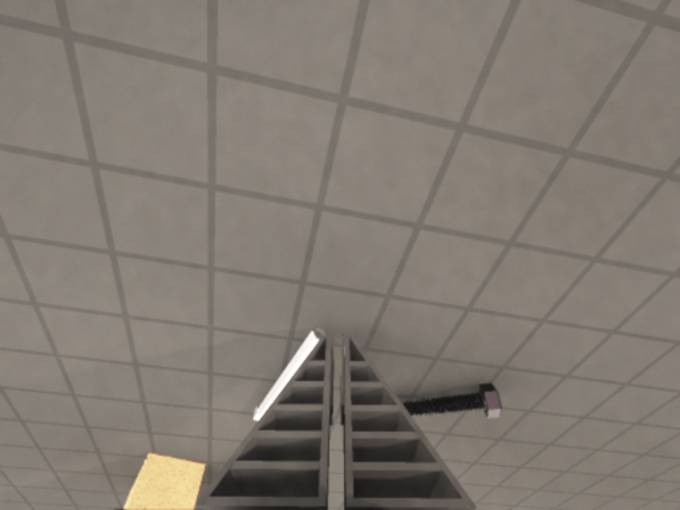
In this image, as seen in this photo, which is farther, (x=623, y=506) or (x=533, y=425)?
(x=623, y=506)

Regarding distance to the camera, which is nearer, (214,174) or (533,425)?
(214,174)

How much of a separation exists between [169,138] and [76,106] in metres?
0.022

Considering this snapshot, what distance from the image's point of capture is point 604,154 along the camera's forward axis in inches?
3.85

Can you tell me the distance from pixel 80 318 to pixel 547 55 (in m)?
0.170

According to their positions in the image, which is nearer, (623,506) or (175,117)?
(175,117)

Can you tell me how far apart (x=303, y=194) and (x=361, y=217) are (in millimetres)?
19

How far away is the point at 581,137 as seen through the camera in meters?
0.095

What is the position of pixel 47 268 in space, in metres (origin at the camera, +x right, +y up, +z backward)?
(-0.098, -0.005, -0.121)

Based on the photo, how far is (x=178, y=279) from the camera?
125 millimetres

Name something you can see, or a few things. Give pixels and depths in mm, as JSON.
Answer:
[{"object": "bolt", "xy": [460, 403], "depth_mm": 162}, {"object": "hex key", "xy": [290, 371], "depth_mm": 150}]

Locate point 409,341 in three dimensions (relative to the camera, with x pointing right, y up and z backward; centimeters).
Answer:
(2.8, -3.5, -14.7)

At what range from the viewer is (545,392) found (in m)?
0.171

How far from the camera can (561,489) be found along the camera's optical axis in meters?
0.246

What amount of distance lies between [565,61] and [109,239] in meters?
0.134

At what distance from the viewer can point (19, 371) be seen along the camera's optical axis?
0.157 metres

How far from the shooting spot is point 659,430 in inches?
7.69

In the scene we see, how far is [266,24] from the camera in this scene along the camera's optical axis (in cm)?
7.9
